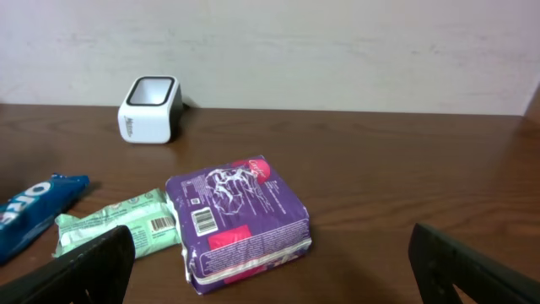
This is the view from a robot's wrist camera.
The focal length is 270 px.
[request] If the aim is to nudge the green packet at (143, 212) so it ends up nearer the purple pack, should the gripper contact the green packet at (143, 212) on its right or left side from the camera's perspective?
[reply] left
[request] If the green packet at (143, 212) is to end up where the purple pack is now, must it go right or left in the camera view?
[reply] right
